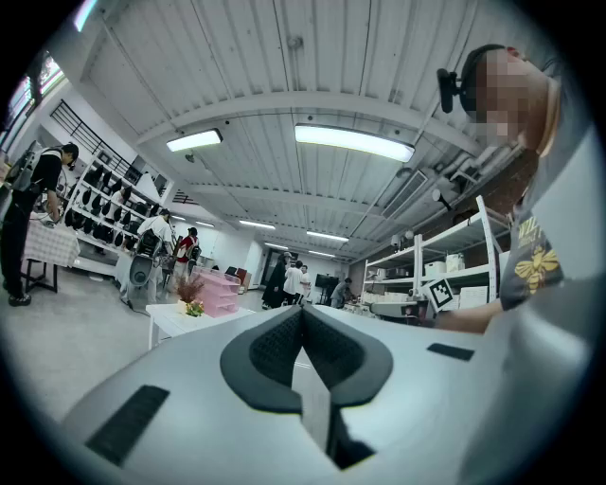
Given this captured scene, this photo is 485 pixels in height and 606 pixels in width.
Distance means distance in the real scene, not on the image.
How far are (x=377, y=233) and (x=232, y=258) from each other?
202.40 inches

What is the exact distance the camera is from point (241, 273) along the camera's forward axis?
16.879 feet

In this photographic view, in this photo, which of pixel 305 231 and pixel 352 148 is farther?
pixel 305 231

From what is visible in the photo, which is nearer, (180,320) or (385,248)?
(180,320)

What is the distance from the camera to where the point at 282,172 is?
2.419 m

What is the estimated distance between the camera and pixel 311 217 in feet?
12.791

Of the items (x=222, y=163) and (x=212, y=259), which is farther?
(x=212, y=259)

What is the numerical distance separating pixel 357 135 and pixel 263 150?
1.461m

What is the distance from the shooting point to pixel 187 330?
0.535 m

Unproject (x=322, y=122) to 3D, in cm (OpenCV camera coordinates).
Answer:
(23.6, -135.3, 138.5)

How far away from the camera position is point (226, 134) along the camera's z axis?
5.680 feet

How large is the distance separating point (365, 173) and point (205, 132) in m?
2.285

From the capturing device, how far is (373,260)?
442.5 cm

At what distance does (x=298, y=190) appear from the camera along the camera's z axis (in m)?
2.862

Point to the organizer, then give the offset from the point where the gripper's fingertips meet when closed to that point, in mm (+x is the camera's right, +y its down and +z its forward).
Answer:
[219, 292], offset (-557, 302, 728)

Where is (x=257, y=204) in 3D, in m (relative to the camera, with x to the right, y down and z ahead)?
(-1.253, -0.966, 3.818)

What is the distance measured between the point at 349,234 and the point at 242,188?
3.303 meters

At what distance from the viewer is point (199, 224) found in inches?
216.08
